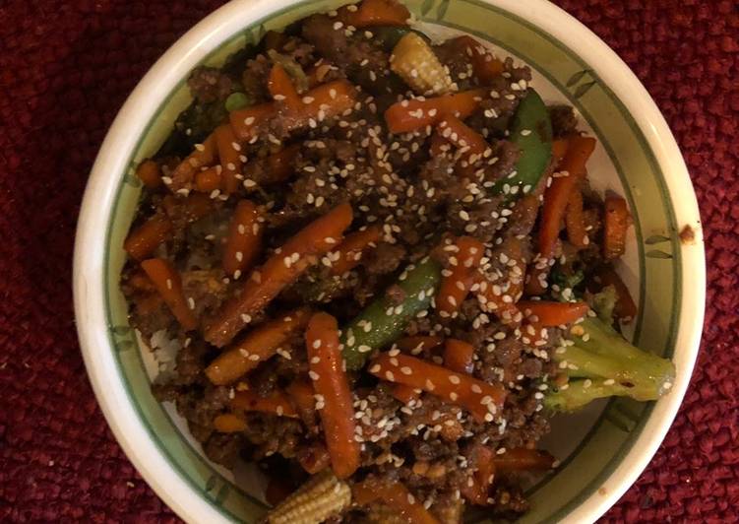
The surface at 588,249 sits 40.1 cm from the camera.
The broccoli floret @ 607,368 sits 38.3 cm from the camera.
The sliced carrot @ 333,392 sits 36.2 cm from the camera.
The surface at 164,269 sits 37.1 cm from the camera.
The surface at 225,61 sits 37.1 cm from the camera.
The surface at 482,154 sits 37.1 cm from the camera.
